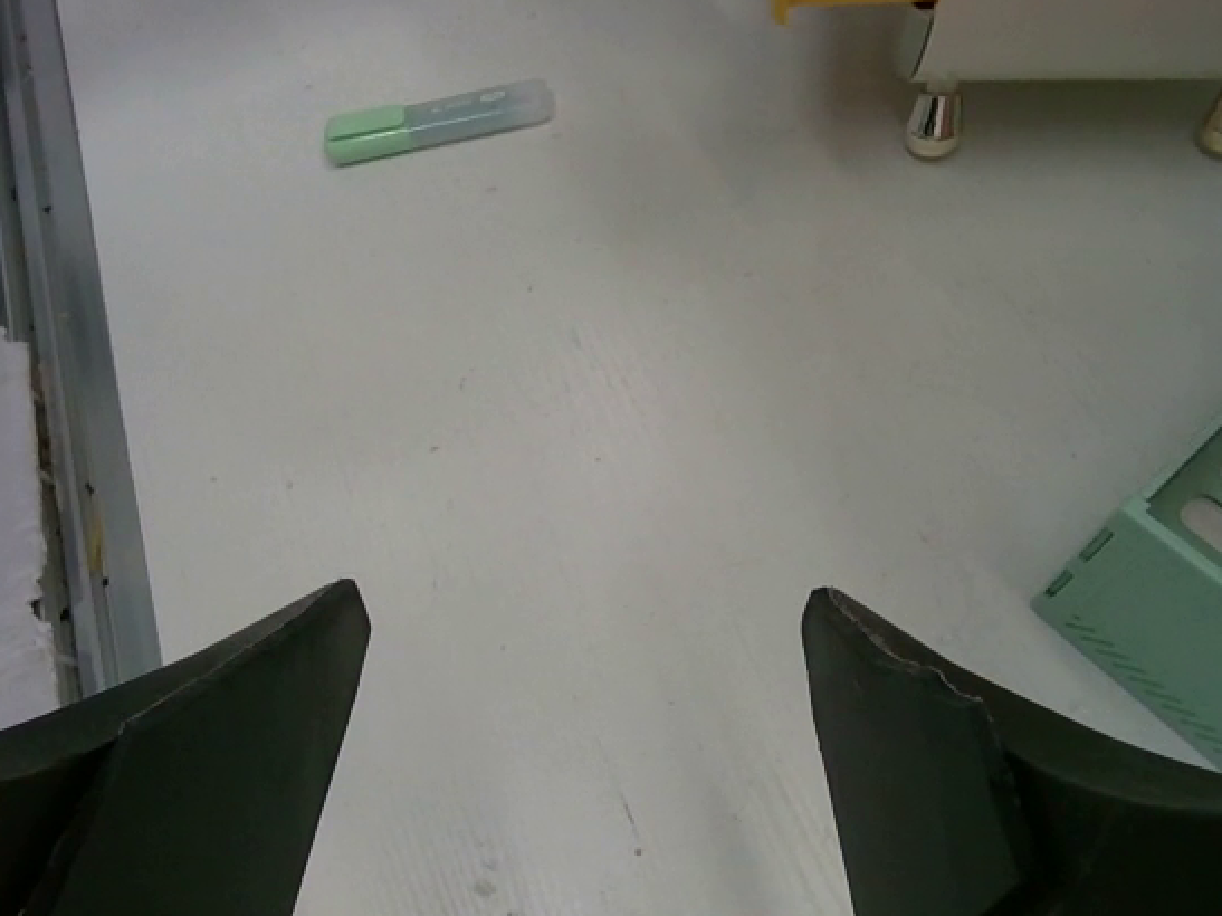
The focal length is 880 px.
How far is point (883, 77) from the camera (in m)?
0.427
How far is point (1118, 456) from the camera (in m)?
0.333
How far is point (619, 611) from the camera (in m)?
0.336
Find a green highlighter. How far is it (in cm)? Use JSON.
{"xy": [398, 128], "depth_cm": 44.2}
